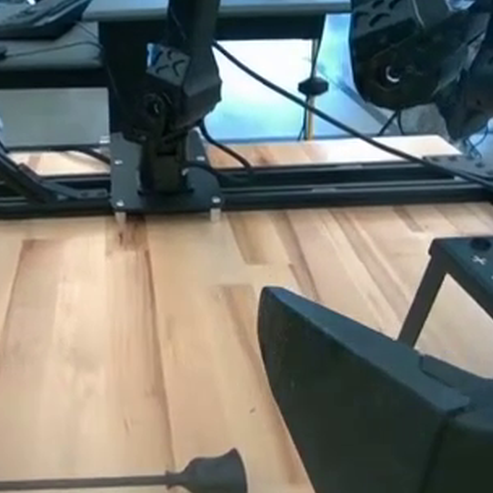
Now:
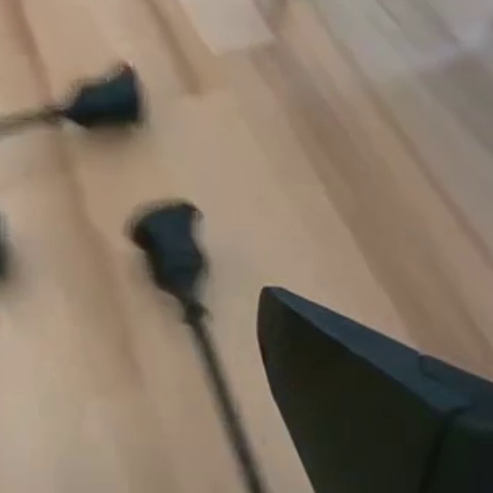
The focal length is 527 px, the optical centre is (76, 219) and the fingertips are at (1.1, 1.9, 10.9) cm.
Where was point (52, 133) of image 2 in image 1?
[169, 492]
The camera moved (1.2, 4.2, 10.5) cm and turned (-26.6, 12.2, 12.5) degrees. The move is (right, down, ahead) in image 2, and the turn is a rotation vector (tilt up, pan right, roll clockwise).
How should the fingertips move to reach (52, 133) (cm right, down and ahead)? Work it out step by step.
In image 1: (169, 492)
Lens distortion: small
With the camera's turn undone = (169, 492) rotated by (26.6, -12.2, -12.5) degrees = (76, 214)
Shift in y = 214 − 133 = 81 px
Pixels from centre = 214 − 219 = -5 px
Depth = (focal length × move down − pixels from centre × move ahead) ÷ shift = (527 × 4.2 − (-5) × 10.5) ÷ 81 = (2213.4 − (-52.5)) ÷ 81 = 2265.9 ÷ 81 = 28.0 cm
Right of the camera = (x − centre x) × depth ÷ focal length = (52 − 76) × 28.0 ÷ 527 = -1.3 cm
Down from the camera = (y − centre y) × depth ÷ focal length = (133 − 219) × 28.0 ÷ 527 = -4.6 cm
Offset = (right, down, depth) − fingertips = (-1.3, -4.6, 28.0) − (1.1, 1.9, 10.9) = (-2.4, -6.5, 17.1) cm
Is that point where the fingertips would close? no
